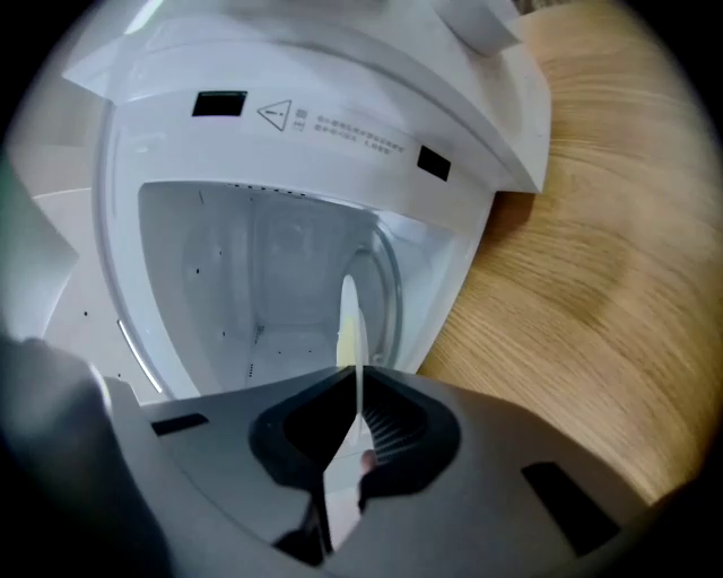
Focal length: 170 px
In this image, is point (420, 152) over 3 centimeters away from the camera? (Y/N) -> Y
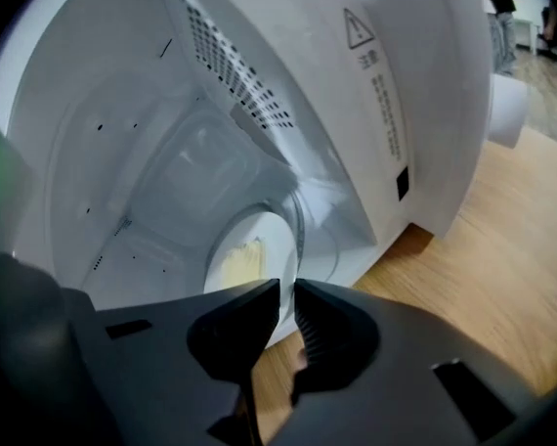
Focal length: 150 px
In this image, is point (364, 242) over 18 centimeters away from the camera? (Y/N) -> N
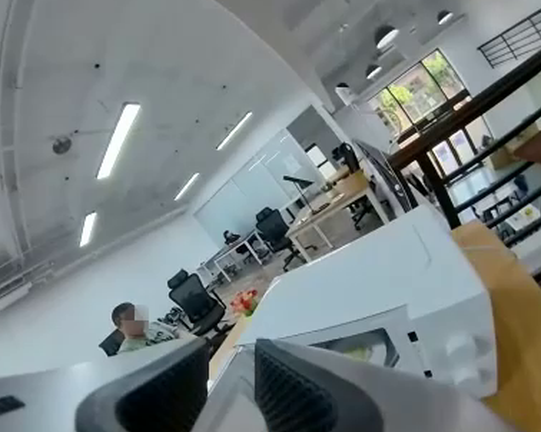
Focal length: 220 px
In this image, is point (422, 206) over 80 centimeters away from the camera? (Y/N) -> N
